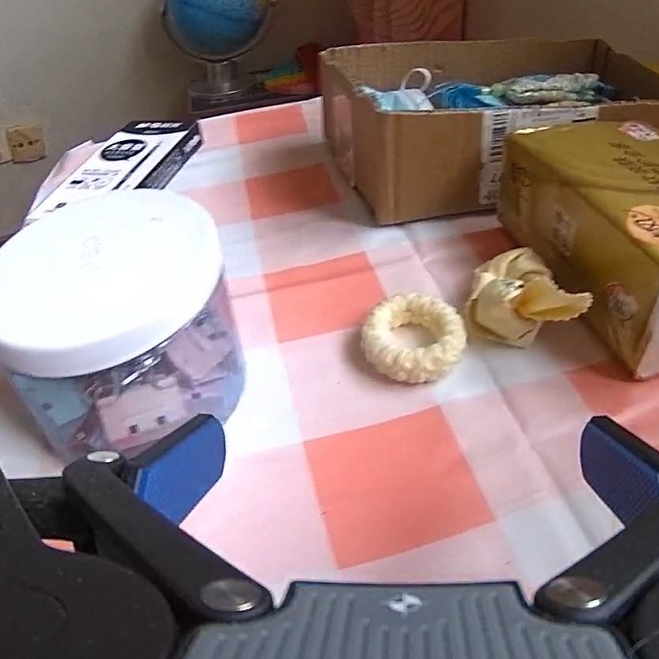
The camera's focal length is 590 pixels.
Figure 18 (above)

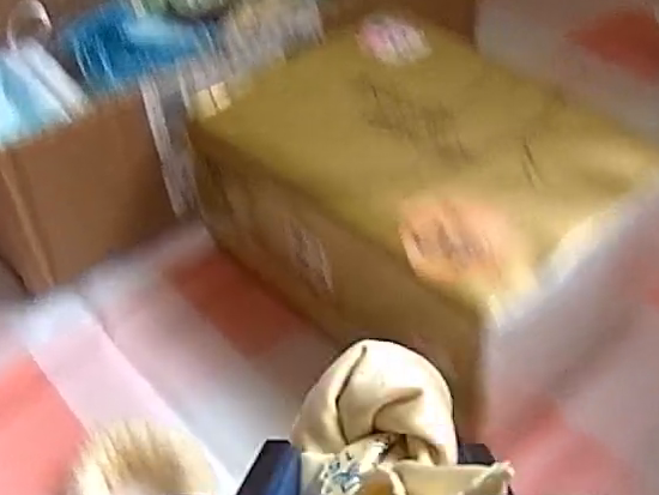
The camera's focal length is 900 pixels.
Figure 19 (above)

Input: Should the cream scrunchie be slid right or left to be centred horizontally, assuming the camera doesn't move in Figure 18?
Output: Left.
